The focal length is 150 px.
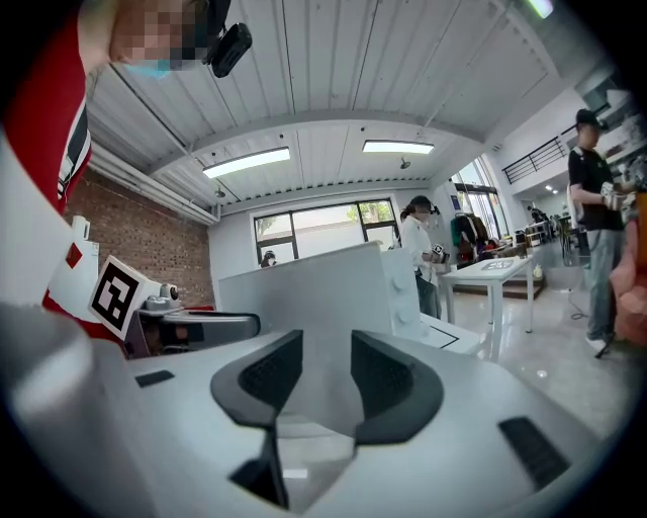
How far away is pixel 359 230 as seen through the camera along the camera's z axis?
11.832 feet

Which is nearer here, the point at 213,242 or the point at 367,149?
the point at 367,149

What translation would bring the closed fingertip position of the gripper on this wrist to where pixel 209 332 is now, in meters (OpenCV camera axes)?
(-0.102, 0.020, 0.011)

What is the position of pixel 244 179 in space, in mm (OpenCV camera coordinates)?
(-1479, -1438, 2477)

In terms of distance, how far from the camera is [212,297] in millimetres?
3028

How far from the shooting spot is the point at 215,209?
3055mm

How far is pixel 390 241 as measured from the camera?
11.931ft

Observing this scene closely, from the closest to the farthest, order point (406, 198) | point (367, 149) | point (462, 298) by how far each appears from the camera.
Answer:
point (367, 149)
point (462, 298)
point (406, 198)

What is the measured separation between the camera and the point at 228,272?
3192mm

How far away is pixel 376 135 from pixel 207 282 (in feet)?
14.330

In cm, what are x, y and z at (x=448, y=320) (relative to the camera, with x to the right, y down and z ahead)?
(118.3, 60.2, 114.9)

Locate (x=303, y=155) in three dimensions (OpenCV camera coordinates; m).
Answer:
(-0.322, -1.650, 2.203)

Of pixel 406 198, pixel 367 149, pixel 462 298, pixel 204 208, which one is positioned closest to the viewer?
pixel 367 149

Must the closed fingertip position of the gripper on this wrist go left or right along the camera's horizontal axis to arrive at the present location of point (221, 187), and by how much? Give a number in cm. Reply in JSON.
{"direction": "left", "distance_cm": 197.0}

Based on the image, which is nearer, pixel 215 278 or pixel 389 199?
pixel 215 278

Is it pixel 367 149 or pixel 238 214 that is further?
pixel 238 214

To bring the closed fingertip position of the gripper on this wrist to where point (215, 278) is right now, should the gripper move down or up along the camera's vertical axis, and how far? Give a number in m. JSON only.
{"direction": "down", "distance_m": 0.466}

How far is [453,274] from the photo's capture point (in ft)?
3.603

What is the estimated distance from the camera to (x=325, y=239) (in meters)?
3.555

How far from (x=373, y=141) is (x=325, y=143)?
2.455ft

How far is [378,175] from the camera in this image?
123.52 inches

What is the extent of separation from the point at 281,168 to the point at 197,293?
296.4 cm

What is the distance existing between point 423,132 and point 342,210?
2350 mm

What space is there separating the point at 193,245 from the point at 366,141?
3678 mm

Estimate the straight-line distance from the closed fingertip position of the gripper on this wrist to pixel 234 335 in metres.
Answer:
0.093

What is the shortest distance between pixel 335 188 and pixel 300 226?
1.180 metres

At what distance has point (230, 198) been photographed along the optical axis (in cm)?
300.0
